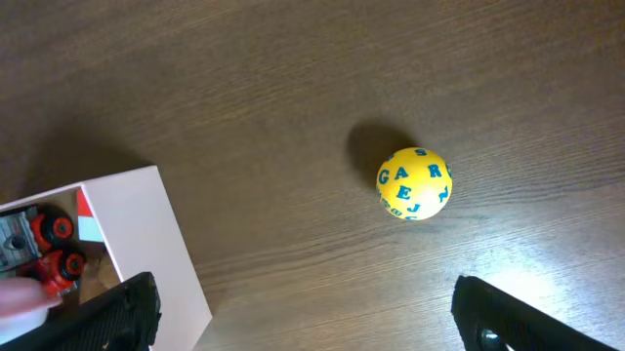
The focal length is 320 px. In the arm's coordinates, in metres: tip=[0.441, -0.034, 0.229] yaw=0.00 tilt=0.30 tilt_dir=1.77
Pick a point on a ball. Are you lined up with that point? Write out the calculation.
Ball: pixel (413, 186)
Where the gripper would land: (324, 178)
Error right in the picture ~ 0.074 m
Error up in the picture ~ 0.003 m
Picture right, in the arm's axes = (cos(yaw), sin(yaw)) = (cos(0.00), sin(0.00)) = (1.000, 0.000)
Picture up, in the arm's axes = (-sin(yaw), cos(yaw)) = (0.000, 1.000)
Move = error right * picture right + error up * picture up = 0.074 * (1.000, 0.000) + 0.003 * (0.000, 1.000) = (0.074, 0.003) m
Target = tip + move = (0.441, -0.034) + (0.074, 0.003) = (0.515, -0.031) m
Distance to move = sqrt(0.074**2 + 0.003**2) = 0.074 m
Lined up (within 0.02 m)? 0.074 >= 0.02, so no
